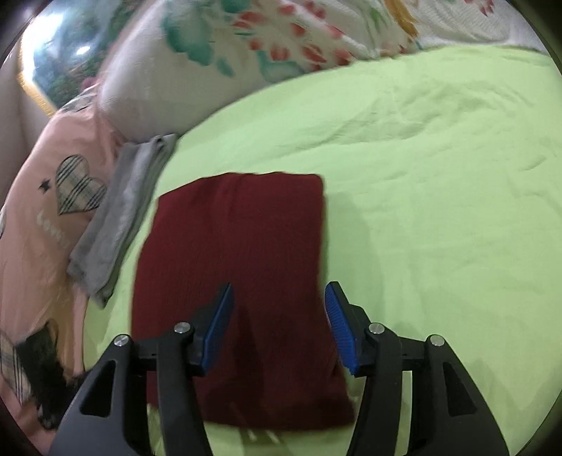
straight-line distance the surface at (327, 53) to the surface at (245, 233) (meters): 0.378
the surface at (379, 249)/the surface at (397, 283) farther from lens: surface at (379, 249)
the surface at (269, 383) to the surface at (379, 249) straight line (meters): 0.131
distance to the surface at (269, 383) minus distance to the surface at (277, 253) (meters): -0.048
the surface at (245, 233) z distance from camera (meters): 0.181
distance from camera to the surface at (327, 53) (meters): 0.296
